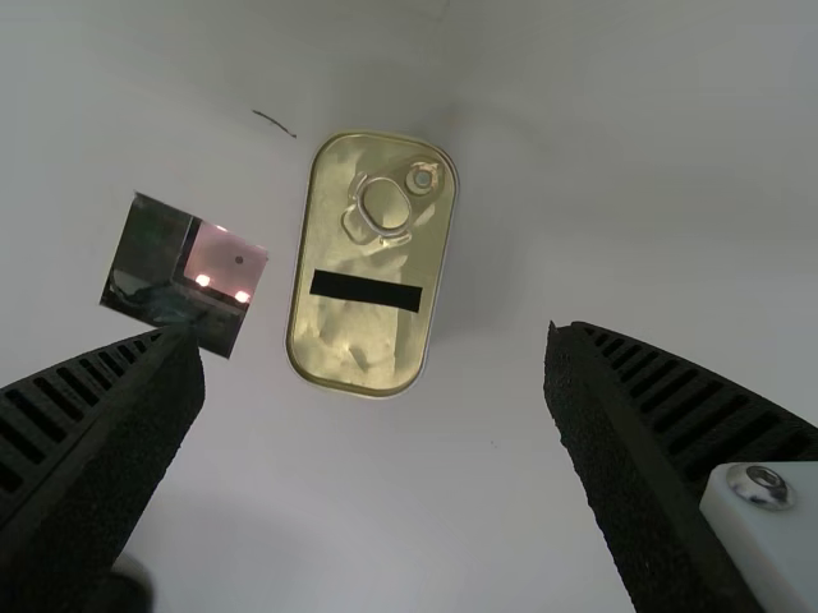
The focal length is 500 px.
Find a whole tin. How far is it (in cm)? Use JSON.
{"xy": [372, 264], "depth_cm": 20.3}
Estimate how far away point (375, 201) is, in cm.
20.1
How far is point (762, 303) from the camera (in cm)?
24.0
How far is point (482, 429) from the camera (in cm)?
25.5
